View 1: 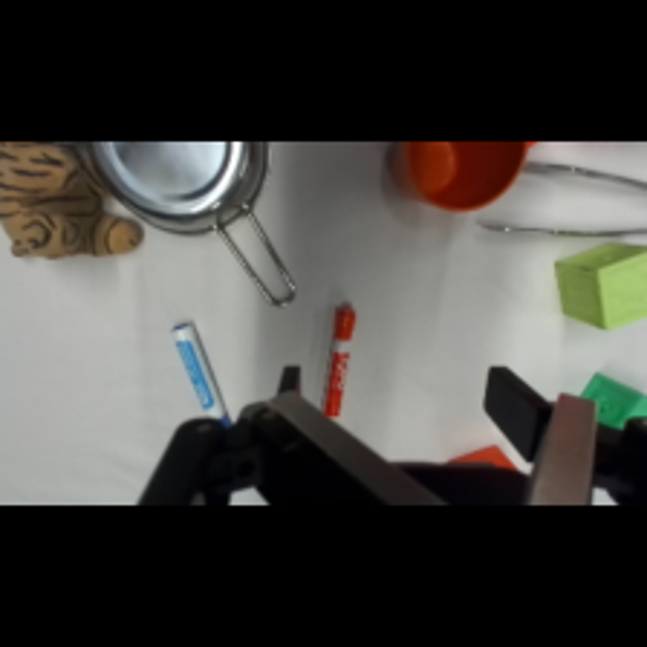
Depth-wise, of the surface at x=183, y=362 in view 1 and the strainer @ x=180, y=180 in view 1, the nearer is the strainer @ x=180, y=180 in view 1.
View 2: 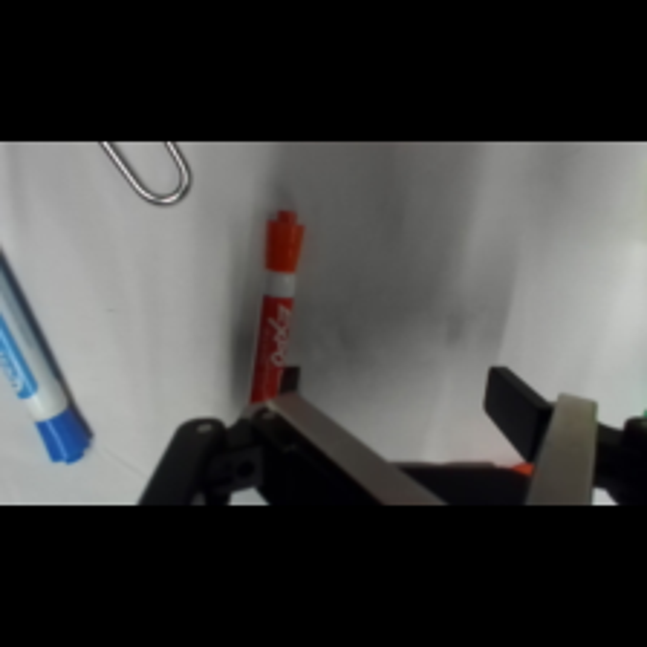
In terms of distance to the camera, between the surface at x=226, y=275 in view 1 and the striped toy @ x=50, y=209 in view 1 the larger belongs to the surface at x=226, y=275 in view 1.
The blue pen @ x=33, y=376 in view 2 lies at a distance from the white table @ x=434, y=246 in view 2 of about 8.6 inches.
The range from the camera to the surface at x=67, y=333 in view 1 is 12.4 inches.
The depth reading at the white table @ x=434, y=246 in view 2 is 7.5 inches.
